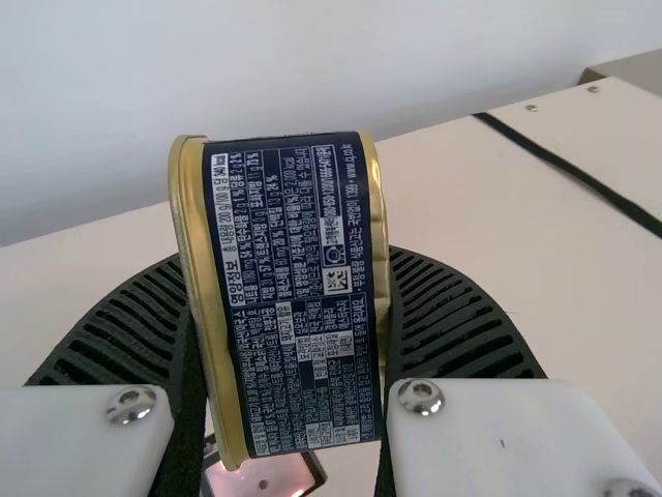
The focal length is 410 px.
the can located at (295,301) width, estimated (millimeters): 47
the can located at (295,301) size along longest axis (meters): 0.079
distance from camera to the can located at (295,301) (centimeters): 9.6
